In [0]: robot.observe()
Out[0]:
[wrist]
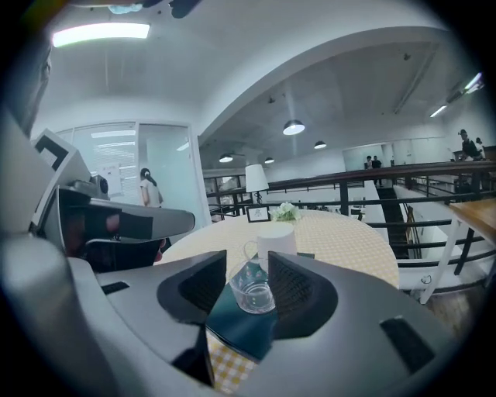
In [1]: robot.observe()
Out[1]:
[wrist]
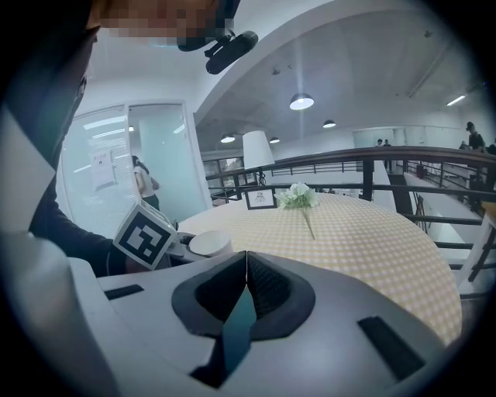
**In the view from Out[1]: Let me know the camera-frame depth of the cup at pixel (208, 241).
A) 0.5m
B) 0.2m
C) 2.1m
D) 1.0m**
B) 0.2m

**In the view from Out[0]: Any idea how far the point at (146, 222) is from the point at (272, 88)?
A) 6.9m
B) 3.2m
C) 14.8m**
B) 3.2m

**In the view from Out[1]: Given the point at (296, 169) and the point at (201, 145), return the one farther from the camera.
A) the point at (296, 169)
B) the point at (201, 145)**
A) the point at (296, 169)

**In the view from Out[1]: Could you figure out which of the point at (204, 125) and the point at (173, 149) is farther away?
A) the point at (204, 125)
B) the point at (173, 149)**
A) the point at (204, 125)

